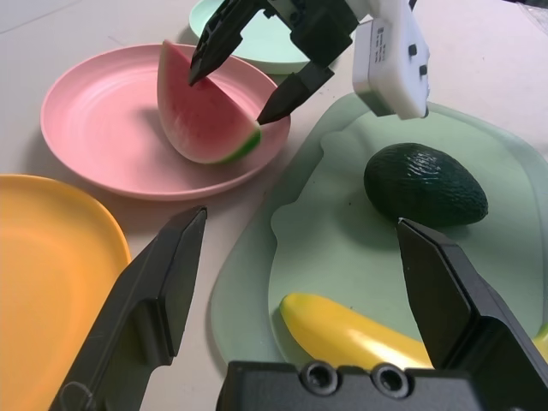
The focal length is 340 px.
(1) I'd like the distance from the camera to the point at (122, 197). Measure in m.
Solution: 0.262
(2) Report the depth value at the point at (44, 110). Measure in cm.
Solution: 26.6
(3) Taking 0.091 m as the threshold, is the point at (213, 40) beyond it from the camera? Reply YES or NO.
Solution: YES
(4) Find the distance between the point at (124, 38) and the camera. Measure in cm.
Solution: 40.8
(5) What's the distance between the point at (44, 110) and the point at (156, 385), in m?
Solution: 0.225
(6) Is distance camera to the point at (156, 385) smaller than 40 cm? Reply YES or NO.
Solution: YES
